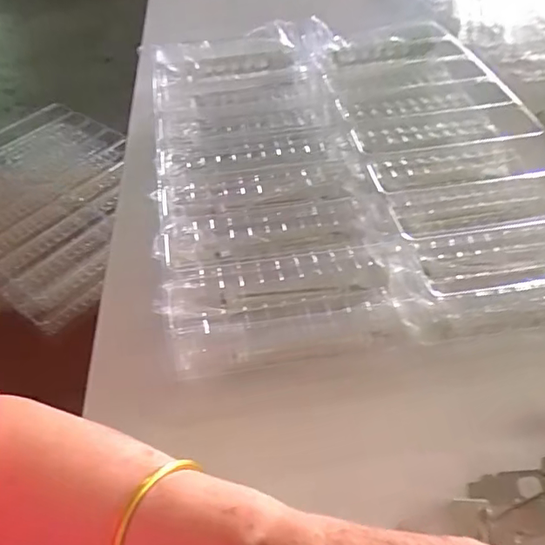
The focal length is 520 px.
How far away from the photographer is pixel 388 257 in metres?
0.39

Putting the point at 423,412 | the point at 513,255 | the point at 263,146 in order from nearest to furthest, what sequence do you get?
the point at 423,412
the point at 513,255
the point at 263,146

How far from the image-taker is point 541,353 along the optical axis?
0.38 metres

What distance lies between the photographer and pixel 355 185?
451mm

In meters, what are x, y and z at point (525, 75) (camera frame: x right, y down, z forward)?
(0.312, -0.243, 0.647)

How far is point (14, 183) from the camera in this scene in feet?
2.94

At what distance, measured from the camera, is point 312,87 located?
52.7 centimetres

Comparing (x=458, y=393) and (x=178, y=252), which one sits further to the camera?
(x=178, y=252)

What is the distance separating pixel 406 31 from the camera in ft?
1.96

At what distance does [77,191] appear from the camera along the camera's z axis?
2.805ft

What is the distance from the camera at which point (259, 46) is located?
1.858 ft

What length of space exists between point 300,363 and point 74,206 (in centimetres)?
60.6

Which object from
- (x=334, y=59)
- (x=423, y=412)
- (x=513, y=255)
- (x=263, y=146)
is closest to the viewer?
(x=423, y=412)

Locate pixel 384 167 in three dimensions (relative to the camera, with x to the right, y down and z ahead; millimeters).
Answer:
(97, -91, 453)

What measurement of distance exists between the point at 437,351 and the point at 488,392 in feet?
0.15

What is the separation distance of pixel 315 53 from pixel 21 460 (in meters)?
0.48

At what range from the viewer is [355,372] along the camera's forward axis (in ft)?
1.22

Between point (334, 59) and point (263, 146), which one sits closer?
point (263, 146)

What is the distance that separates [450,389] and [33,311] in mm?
581

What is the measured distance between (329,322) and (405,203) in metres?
0.12

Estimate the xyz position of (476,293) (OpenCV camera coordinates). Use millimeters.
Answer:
(148, 15, 378)

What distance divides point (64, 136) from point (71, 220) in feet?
0.76

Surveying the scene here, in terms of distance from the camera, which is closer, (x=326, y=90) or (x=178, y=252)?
(x=178, y=252)
